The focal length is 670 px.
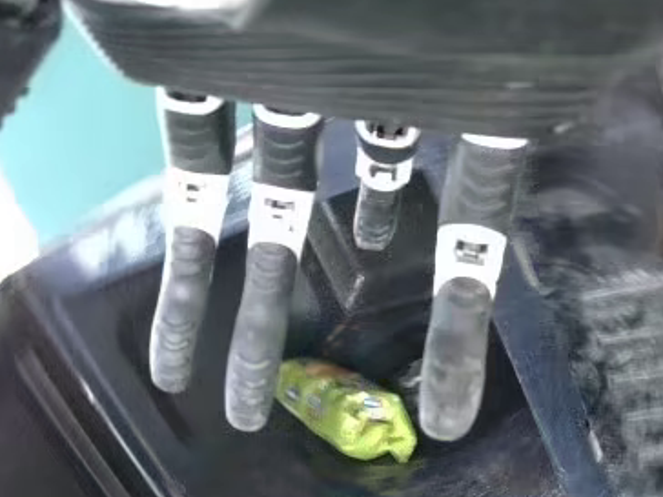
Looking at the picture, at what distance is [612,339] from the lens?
0.215 m

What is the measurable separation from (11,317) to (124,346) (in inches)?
3.23

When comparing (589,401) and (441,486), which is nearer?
(589,401)

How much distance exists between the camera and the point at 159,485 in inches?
18.92

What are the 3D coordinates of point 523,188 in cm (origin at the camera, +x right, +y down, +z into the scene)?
(6.1, -1.9, 20.5)

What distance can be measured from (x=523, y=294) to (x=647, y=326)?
6.0 cm

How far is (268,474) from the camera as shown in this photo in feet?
1.548

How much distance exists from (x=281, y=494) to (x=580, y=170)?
333 millimetres

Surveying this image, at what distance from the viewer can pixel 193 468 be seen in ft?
1.606

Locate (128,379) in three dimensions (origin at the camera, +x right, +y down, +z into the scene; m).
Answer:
(-0.145, 0.094, 0.459)

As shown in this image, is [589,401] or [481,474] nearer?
[589,401]

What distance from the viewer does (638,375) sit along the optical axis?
21.5 cm

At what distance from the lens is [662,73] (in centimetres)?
16.7

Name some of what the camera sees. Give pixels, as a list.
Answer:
- packet (346, 410)

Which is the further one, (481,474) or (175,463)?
(175,463)

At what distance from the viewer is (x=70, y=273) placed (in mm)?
404

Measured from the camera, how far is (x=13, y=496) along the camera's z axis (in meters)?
0.380
